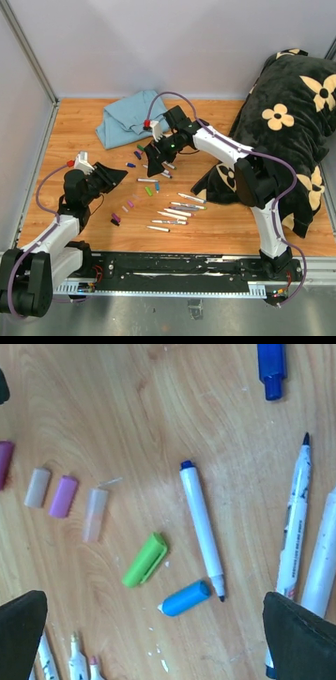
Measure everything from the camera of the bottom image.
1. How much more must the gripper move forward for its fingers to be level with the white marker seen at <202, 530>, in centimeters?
Estimated 7.0 cm.
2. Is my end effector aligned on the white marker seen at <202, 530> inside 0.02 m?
No
